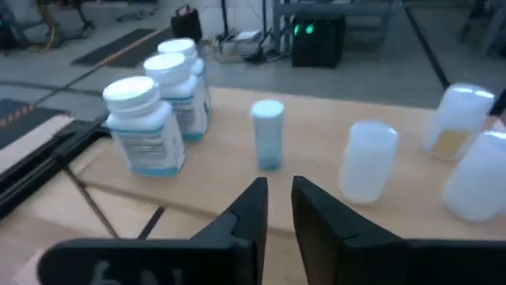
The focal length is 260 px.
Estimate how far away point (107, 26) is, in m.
3.598
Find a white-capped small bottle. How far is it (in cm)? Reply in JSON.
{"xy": [141, 123], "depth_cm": 20.5}
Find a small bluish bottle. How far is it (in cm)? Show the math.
Position in the image: (267, 109)
Edge pixels: (267, 100), (267, 169)
Span in pixels = 169 - 100 = 69 px
True span ≈ 6.3 cm
Distance = focal length × true span / span in pixels = 260 × 6.3 / 69 = 23.7 cm
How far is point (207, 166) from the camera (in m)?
0.260
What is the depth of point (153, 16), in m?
3.668
